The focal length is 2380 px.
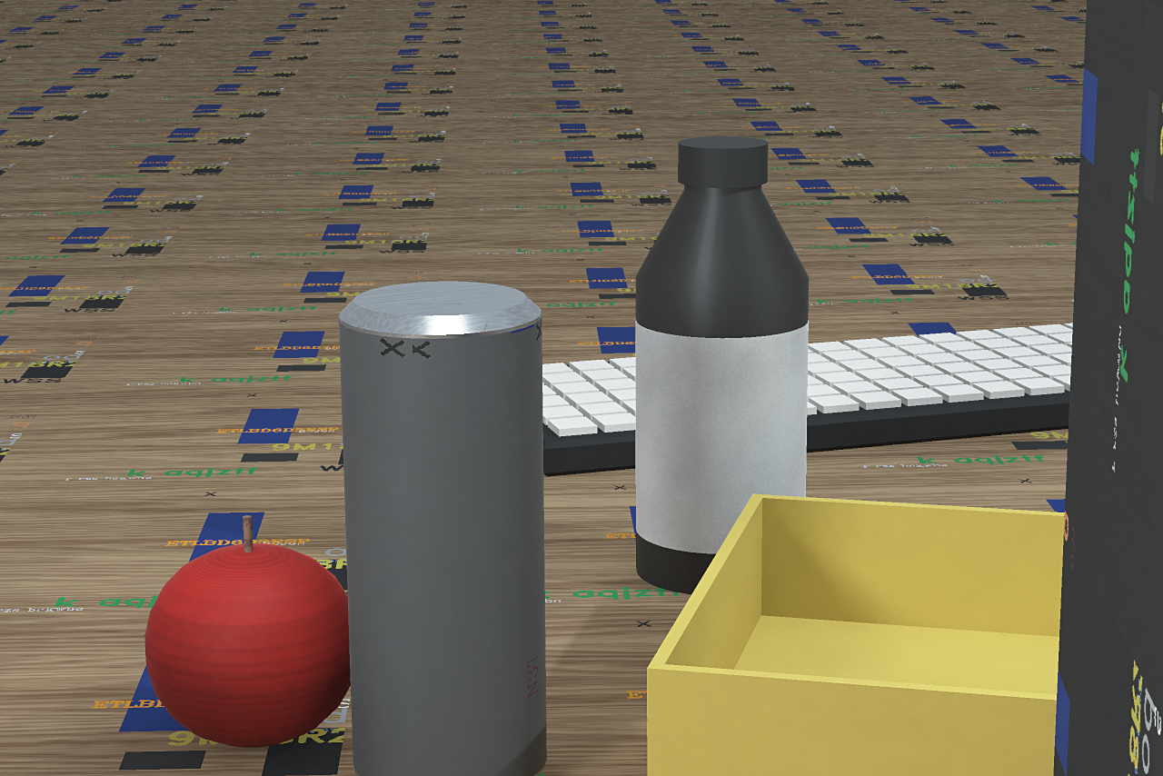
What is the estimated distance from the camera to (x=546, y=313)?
1249 mm

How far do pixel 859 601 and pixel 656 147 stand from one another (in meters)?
1.11

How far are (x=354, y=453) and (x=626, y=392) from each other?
397 mm

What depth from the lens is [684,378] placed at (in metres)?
0.79

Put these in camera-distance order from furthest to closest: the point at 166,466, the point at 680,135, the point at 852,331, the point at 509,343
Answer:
the point at 680,135, the point at 852,331, the point at 166,466, the point at 509,343

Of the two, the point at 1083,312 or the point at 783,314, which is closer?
the point at 1083,312

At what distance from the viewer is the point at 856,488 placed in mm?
926

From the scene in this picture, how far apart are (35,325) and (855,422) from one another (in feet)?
1.54

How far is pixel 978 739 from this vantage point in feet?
1.96

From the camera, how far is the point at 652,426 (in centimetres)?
80.0

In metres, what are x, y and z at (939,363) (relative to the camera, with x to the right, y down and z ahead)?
(0.159, -0.011, 1.059)

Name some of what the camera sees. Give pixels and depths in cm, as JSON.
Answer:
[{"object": "can", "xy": [444, 530], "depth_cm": 61.1}]

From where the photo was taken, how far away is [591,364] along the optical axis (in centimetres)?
105.9

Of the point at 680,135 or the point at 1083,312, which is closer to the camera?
the point at 1083,312

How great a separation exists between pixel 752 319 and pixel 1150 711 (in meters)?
0.43

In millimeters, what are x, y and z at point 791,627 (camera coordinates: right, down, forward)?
(67, 77, 762)

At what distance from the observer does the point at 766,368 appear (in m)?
0.79

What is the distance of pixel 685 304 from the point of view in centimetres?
78.0
